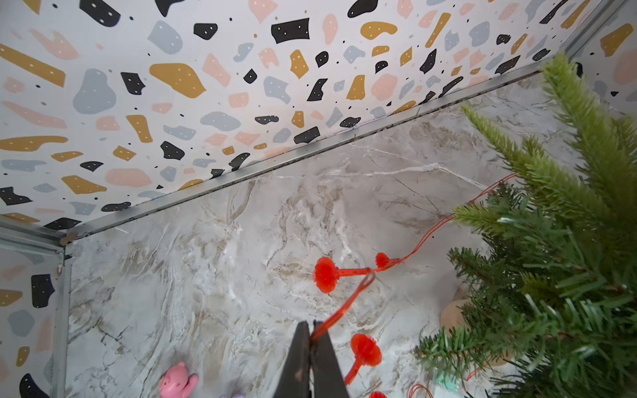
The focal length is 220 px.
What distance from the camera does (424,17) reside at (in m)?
0.35

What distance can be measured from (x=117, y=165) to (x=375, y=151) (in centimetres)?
44.4

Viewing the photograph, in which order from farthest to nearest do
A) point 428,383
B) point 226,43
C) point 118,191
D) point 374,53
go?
point 118,191
point 374,53
point 428,383
point 226,43

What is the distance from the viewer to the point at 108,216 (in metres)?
0.43

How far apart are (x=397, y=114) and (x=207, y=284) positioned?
19.58 inches

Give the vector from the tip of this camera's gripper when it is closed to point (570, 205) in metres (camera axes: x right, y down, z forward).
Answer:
(0.144, -0.052, 0.031)

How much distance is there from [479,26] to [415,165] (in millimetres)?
248

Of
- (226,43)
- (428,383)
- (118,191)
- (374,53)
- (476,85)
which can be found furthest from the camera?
(476,85)

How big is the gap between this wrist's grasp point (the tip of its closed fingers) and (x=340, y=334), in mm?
276

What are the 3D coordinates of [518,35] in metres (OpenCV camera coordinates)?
(0.414, -0.326, 0.455)

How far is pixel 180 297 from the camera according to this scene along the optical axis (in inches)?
14.44

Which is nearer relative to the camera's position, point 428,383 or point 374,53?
point 428,383

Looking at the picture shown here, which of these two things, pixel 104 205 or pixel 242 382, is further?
pixel 104 205

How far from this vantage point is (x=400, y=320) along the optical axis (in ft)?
1.11

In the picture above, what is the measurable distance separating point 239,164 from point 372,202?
0.897 feet

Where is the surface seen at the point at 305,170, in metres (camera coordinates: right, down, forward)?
(-0.018, -0.068, 0.442)

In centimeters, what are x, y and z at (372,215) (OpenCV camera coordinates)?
(10.5, 1.4, 40.4)

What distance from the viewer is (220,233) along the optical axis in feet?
1.32

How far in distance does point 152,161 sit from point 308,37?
0.30 m

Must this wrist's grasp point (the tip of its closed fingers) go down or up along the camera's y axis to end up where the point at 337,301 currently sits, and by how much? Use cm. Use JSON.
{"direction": "down", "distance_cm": 8.8}

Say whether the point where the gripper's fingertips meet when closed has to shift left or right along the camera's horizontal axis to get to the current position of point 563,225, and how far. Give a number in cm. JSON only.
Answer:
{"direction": "right", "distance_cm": 14.2}

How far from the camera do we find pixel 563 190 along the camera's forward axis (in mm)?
127

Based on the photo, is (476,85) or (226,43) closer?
(226,43)

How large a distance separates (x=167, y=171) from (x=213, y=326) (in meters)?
0.26

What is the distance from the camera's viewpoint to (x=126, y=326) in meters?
0.35

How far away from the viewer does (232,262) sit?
383mm

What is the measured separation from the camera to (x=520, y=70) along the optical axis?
0.54 m
